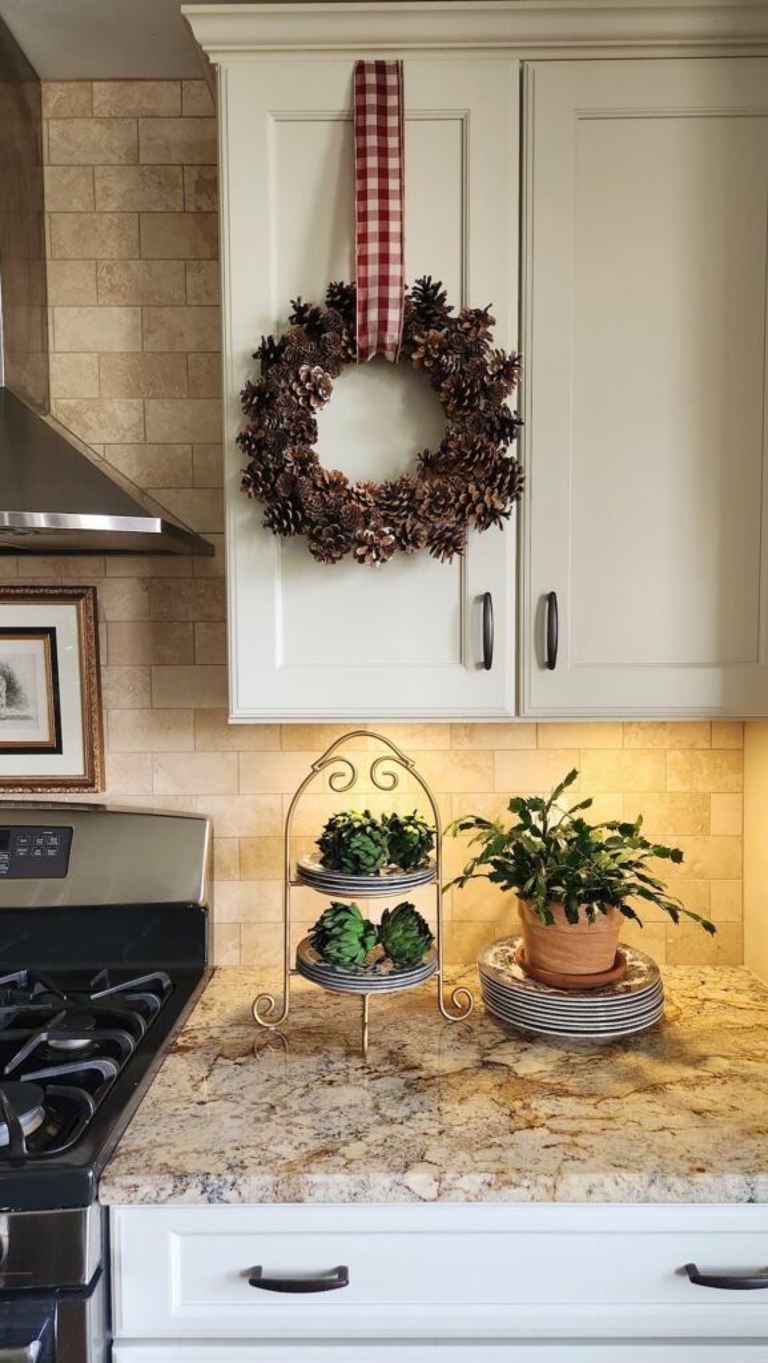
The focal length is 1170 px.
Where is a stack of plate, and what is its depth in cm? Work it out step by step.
Pixel: (570, 1004)
Opposite edges: (482, 988), (663, 1008)
Size in pixels = √((663 − 482)² + (1008 − 988)²) = 182 px
Actual size ≈ 24.4 cm
Distance from the camera = focal length × actual size ÷ size in pixels = 1170 × 24.4 ÷ 182 = 156.9 cm
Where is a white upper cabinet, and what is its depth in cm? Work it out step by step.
Pixel: (370, 405)
Opposite edges: (348, 56), (365, 716)
Size in pixels = √((365 − 348)² + (716 − 56)²) = 660 px
Actual size ≈ 87.2 cm
Distance from the camera = focal length × actual size ÷ size in pixels = 1170 × 87.2 ÷ 660 = 154.6 cm
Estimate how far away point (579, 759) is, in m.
1.867
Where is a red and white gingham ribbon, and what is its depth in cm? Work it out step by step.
Pixel: (380, 209)
Opposite edges: (377, 61), (380, 353)
Size in pixels = √((380 − 377)² + (353 − 61)²) = 292 px
Actual size ≈ 37.5 cm
Distance from the camera = focal length × actual size ÷ size in pixels = 1170 × 37.5 ÷ 292 = 150.3 cm
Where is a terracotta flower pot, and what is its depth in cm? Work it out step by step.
Pixel: (570, 941)
Opposite edges: (523, 935), (616, 945)
Size in pixels = √((616 − 523)² + (945 − 935)²) = 94 px
Actual size ≈ 13.0 cm
Distance from the camera = focal length × actual size ÷ size in pixels = 1170 × 13.0 ÷ 94 = 161.8 cm
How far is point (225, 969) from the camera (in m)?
1.886
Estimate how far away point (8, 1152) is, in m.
1.284
